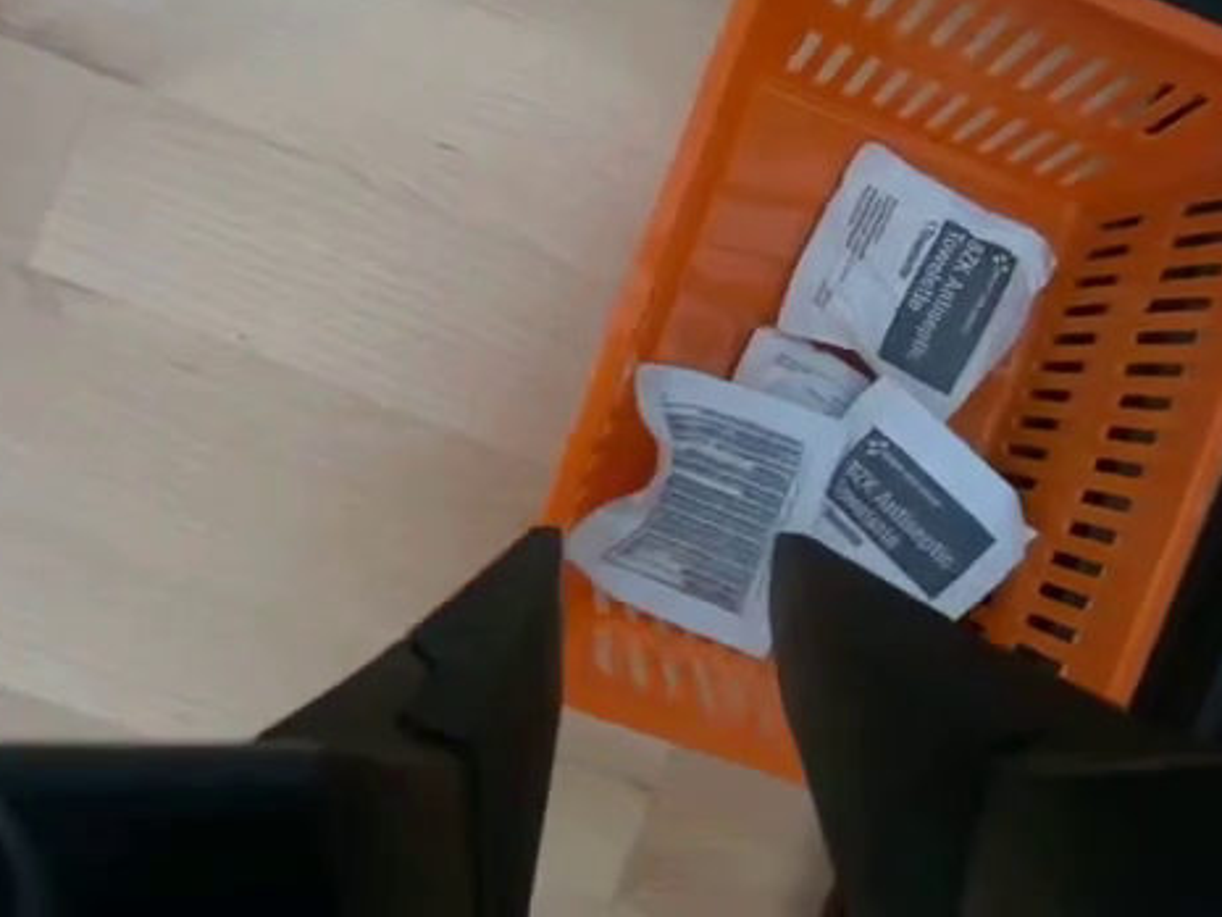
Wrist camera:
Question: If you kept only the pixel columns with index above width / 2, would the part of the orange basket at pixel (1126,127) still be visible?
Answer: yes

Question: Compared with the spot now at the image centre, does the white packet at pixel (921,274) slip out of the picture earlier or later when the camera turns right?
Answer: later

